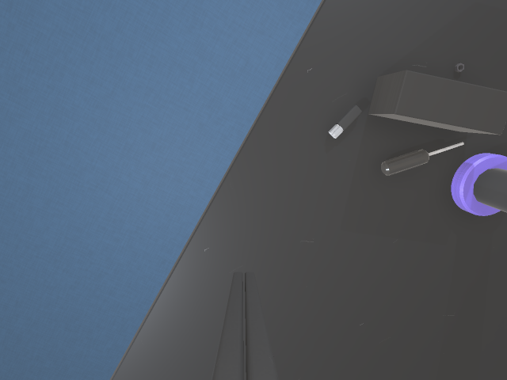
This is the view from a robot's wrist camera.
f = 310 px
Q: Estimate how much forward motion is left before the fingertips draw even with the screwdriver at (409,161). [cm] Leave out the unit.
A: 29.0
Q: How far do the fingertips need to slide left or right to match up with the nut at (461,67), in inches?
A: 11.5 right
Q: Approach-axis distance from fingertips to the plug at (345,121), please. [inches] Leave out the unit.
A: 11.7
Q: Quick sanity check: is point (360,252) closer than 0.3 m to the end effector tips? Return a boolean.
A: false
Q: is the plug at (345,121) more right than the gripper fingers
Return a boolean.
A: true
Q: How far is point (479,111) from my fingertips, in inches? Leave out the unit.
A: 14.7
